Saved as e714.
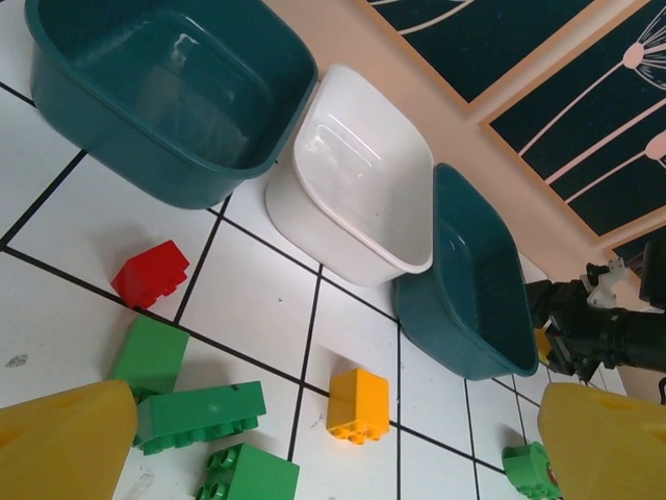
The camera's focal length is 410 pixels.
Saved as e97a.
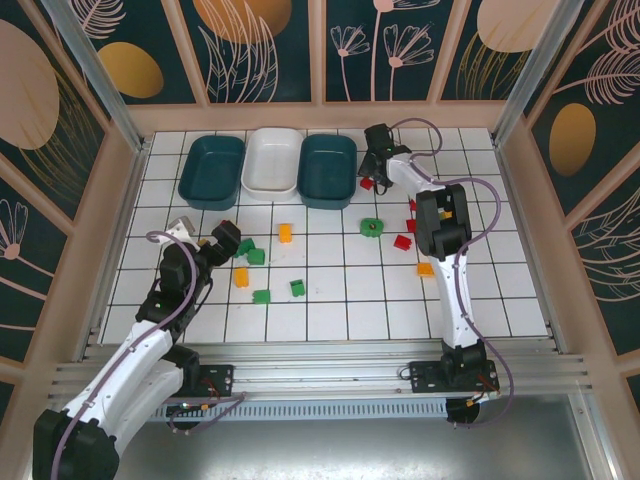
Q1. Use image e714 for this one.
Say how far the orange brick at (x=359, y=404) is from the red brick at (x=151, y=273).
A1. 159 millimeters

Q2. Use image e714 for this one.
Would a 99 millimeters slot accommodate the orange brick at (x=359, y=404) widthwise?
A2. yes

